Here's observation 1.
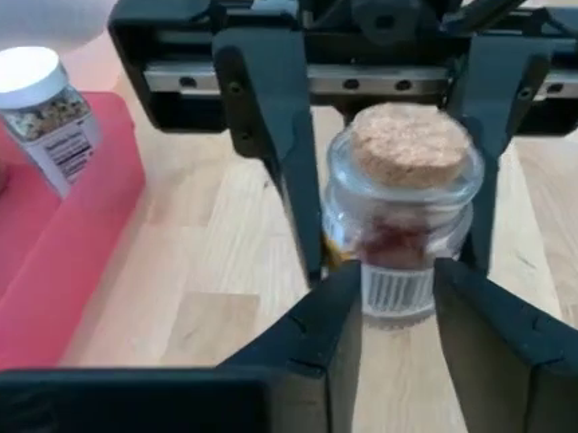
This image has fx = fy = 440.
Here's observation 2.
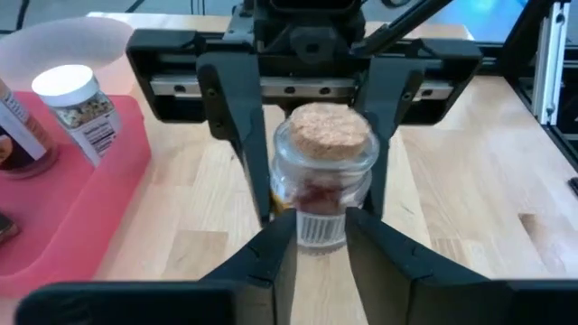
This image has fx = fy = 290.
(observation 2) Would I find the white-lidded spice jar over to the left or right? left
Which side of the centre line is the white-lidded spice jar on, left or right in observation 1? left
